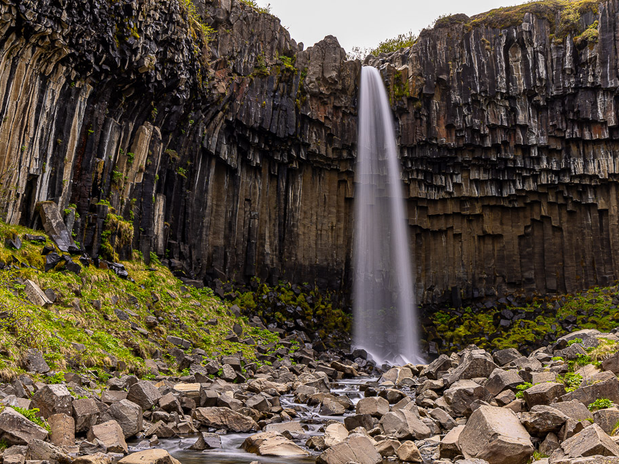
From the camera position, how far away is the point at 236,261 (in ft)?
85.8

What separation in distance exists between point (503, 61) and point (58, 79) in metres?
23.8

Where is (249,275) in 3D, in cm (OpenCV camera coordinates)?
(-324, 235, 2617)

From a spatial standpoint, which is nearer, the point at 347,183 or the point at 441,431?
the point at 441,431

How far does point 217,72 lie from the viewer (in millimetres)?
24288

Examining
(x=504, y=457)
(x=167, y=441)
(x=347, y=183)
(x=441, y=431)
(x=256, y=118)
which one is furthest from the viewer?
(x=347, y=183)

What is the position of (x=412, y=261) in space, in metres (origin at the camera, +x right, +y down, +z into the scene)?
(6.63, 1.89, 31.52)

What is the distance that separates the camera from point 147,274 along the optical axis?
19.2 meters

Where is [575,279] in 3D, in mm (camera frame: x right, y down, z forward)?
(15643, 2796, 28858)

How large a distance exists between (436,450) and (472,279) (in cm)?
2448

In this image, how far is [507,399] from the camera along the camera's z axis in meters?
9.98

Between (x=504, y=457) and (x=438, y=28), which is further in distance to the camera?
(x=438, y=28)

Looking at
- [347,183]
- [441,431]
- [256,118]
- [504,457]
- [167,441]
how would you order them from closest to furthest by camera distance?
[504,457] < [167,441] < [441,431] < [256,118] < [347,183]

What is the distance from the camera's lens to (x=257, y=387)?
1239 cm

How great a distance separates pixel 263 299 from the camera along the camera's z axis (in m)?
25.0

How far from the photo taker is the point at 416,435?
350 inches

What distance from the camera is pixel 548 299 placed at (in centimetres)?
2890

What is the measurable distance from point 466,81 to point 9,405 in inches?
1109

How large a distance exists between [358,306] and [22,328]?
71.1ft

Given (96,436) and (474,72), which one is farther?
(474,72)

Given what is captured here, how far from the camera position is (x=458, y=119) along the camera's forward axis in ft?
94.9

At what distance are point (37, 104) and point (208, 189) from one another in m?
10.1

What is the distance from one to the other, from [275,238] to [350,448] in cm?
2141
